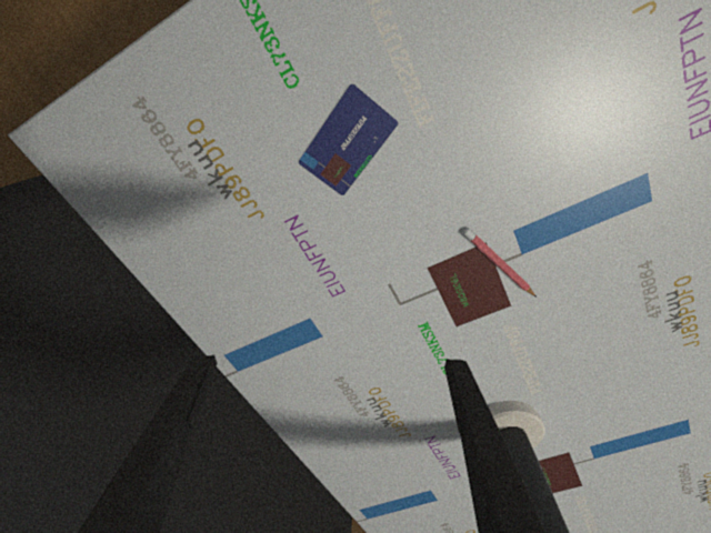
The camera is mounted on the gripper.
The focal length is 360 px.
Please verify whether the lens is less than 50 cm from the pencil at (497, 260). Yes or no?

yes

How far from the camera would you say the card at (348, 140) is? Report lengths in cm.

around 33.5 cm

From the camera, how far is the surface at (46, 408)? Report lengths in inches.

around 19.0 in

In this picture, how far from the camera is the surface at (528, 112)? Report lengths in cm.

around 32.1 cm

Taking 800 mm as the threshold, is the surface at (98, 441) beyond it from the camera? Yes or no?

no

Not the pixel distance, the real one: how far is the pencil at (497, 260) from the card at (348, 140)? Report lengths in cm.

around 19.4 cm

